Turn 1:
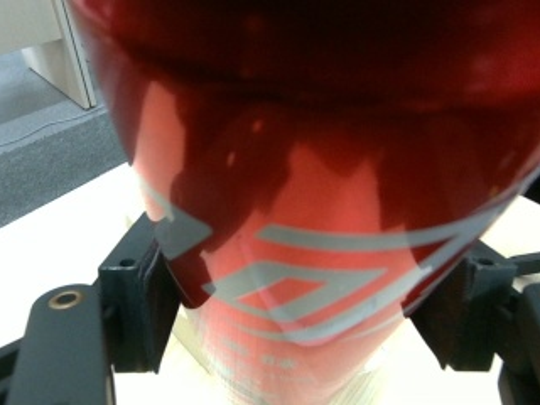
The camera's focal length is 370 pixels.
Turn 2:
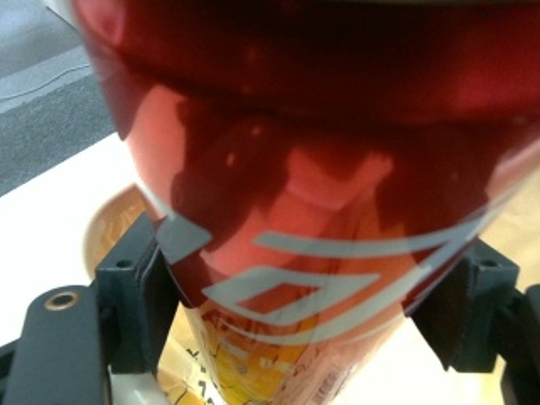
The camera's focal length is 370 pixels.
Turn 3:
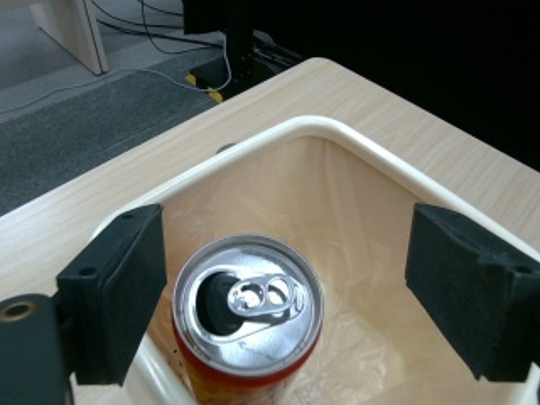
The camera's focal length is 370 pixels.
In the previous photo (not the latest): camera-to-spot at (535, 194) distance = 0.14 metres
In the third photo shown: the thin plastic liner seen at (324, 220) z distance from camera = 0.25 metres
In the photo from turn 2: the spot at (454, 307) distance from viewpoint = 0.08 metres
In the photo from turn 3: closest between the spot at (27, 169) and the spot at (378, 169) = the spot at (378, 169)
